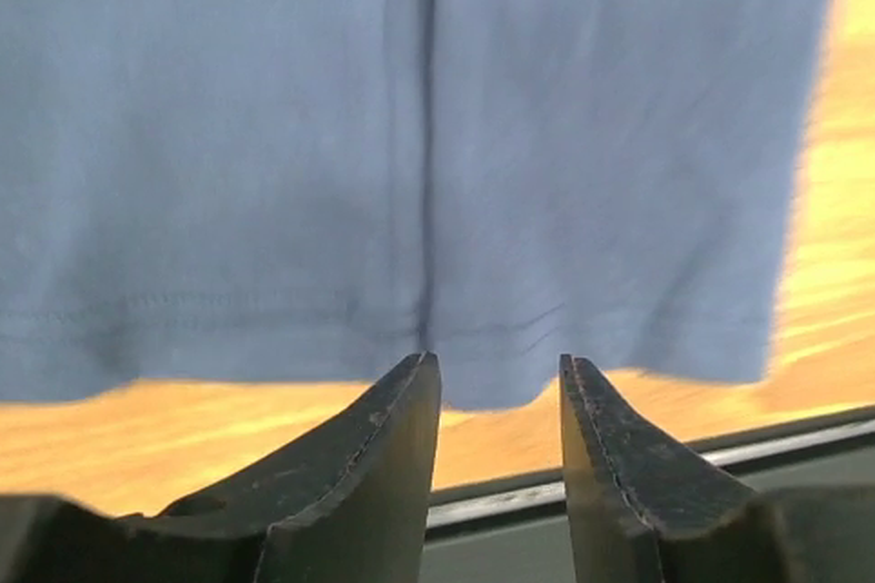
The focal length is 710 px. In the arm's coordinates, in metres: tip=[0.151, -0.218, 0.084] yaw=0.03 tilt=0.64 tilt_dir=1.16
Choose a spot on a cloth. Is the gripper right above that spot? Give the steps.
Cloth: pixel (296, 111)
Going straight down, the gripper lands at: (437, 279)
Gap right in the picture ~ -0.035 m
Gap up in the picture ~ 0.050 m
Picture right, in the arm's axes = (cos(yaw), sin(yaw)) = (cos(0.03), sin(0.03)) = (1.000, 0.030)
Picture up, in the arm's axes = (-sin(yaw), cos(yaw)) = (-0.030, 1.000)
Move = gap right * picture right + gap up * picture up = -0.035 * (1.000, 0.030) + 0.050 * (-0.030, 1.000) = (-0.037, 0.049) m
Target = tip + move = (0.151, -0.218) + (-0.037, 0.049) = (0.114, -0.169) m
Distance to move = sqrt((-0.037)**2 + 0.049**2) = 0.061 m
Lined up (within 0.02 m)? 0.061 >= 0.02, so no
